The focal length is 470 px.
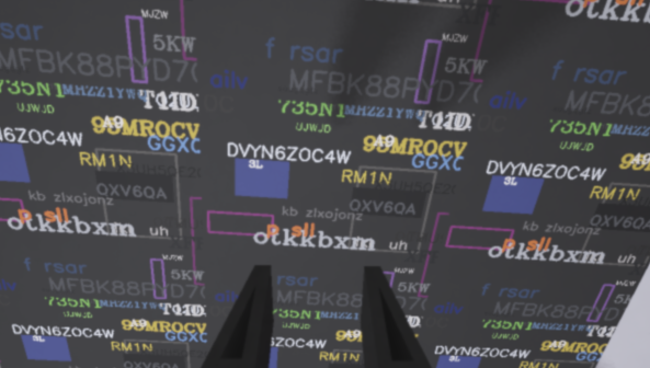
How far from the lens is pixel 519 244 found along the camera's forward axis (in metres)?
0.16

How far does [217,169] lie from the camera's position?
0.14 metres

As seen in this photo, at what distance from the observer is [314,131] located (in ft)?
0.46

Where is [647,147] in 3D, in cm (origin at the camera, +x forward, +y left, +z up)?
(14.7, -9.8, 1.1)

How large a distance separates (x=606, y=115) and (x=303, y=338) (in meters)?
0.13

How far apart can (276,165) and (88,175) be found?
5.9 centimetres

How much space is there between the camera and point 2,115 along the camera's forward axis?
5.29 inches

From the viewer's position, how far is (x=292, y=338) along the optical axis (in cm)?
18.2

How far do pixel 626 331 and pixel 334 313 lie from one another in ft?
0.81

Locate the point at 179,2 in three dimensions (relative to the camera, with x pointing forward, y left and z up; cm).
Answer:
(12.1, 3.8, 4.7)

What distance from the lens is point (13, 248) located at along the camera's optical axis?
0.515 ft

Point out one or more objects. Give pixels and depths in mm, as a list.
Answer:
- box [316,135]: 141 mm

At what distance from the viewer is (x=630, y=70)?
13.5 centimetres

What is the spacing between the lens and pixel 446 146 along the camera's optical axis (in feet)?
0.47
